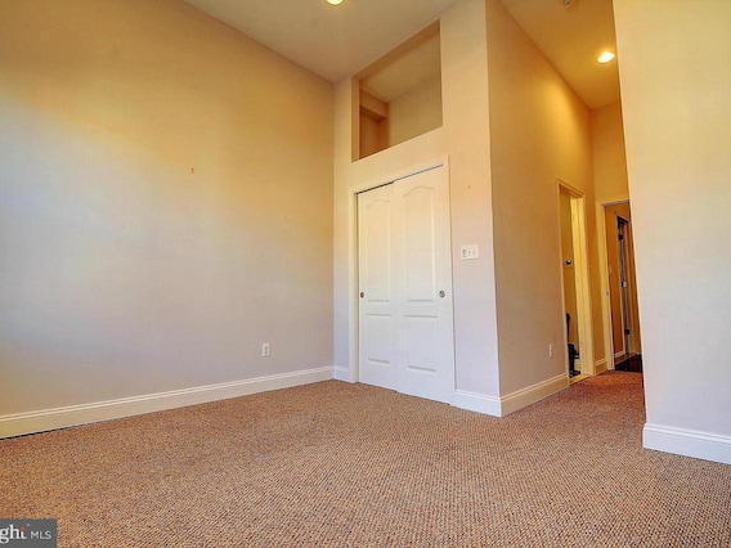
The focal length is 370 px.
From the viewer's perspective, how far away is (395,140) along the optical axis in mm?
4610

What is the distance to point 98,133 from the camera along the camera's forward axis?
108 inches

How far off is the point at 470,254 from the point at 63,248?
2901 millimetres

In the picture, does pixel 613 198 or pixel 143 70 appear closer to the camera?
pixel 143 70

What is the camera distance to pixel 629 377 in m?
3.83

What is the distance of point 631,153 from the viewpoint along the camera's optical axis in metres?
2.06

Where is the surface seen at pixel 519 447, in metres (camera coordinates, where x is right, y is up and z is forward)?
(0.87, -0.98, 2.04)

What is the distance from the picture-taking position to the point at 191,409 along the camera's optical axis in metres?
2.93

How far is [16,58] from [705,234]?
13.9ft

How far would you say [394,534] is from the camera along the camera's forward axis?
4.16ft

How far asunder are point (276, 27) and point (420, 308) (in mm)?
2898

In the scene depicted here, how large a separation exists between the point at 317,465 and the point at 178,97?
3.06 metres

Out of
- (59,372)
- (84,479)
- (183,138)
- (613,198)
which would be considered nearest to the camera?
(84,479)

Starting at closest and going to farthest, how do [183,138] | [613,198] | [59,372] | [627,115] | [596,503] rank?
[596,503] → [627,115] → [59,372] → [183,138] → [613,198]

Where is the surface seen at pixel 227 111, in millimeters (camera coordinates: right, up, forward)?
(-1261, 1493, 3428)

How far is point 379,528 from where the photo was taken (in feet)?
4.30

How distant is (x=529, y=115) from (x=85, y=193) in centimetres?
364

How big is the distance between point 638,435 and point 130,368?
3.45 m

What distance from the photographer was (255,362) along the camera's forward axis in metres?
3.47

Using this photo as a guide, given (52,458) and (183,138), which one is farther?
(183,138)

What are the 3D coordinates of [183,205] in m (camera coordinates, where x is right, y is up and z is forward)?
(-1.51, 0.57, 3.12)

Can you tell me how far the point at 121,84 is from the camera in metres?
2.85

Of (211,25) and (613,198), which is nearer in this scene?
(211,25)
